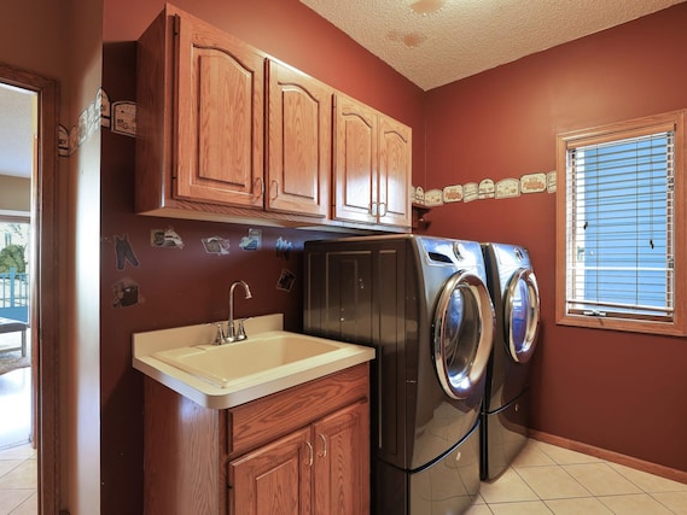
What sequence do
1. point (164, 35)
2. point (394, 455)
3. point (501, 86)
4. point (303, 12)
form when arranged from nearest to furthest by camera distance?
point (164, 35) → point (394, 455) → point (303, 12) → point (501, 86)

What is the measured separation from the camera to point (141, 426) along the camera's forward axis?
147 cm

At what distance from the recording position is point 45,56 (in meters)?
1.59

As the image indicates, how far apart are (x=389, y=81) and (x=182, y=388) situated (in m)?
2.45

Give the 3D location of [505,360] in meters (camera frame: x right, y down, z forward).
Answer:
(0.90, 0.57, 2.05)

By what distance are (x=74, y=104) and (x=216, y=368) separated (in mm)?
1261

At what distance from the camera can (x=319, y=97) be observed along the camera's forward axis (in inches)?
67.6

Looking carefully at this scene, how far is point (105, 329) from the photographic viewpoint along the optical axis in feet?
4.54

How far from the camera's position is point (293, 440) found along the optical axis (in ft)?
4.04

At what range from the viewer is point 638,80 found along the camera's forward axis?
215 centimetres

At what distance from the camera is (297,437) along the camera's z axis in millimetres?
1246

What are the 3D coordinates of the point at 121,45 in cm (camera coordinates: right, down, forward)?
(-82, -79, 142)

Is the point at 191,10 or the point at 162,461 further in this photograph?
the point at 191,10

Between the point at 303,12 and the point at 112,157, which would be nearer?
the point at 112,157

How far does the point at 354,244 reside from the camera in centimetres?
169

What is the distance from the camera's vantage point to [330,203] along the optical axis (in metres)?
1.78

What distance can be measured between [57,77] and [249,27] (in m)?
0.86

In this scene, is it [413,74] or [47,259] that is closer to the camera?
[47,259]

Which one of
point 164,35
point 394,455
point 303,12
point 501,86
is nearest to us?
point 164,35

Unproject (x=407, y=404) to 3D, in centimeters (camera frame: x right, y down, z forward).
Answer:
(25, 58, 147)

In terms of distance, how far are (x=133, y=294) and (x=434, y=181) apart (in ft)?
7.63

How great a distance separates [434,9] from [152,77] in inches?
62.5

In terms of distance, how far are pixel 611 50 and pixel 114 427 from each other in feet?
10.6
